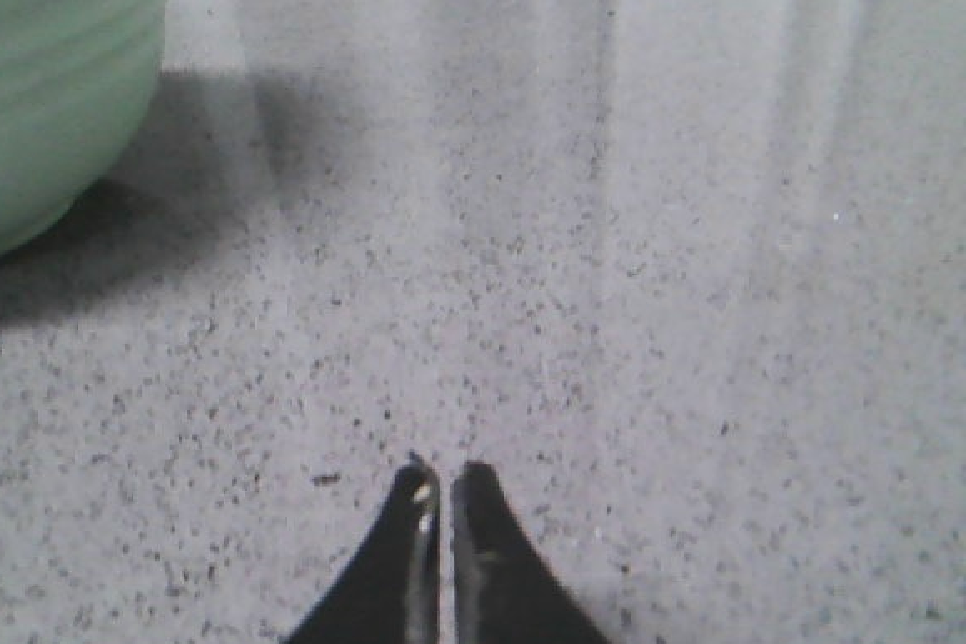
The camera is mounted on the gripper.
<question>Does the bowl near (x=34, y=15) lie on the left-hand or right-hand side of the gripper?</question>
<answer>left</answer>
<question>How far is the bowl beyond where the jaws currently end, along the gripper axis? Answer in inches. Number only.</question>
<answer>4.5</answer>
